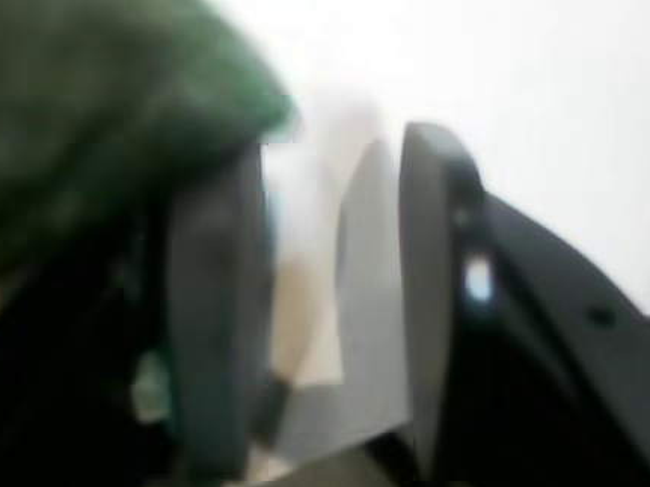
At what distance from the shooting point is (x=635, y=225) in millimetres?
146

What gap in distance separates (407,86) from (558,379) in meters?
0.060

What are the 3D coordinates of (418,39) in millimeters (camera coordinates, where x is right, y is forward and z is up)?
(13, 120, 29)

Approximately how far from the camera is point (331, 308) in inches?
4.97

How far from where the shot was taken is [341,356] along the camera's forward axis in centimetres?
12.8

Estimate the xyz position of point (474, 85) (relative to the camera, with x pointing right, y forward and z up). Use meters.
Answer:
(0.023, 0.126, 0.024)

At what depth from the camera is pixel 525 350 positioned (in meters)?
0.078

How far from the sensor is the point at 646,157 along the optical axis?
0.143 metres

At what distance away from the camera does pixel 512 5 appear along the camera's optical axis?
124 mm

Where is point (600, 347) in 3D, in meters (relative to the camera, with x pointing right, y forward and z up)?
(0.025, 0.075, -0.009)

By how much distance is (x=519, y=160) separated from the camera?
133 millimetres

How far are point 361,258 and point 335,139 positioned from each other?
19 millimetres

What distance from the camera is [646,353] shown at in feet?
0.245

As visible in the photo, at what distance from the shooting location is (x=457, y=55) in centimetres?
12.3
